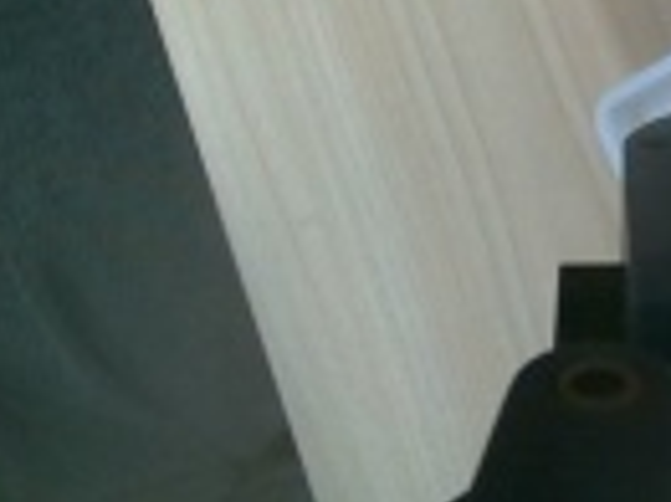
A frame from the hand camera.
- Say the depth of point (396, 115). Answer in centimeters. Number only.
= 24.9
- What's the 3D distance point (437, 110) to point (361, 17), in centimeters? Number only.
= 2.8
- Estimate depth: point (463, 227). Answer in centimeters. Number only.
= 24.3
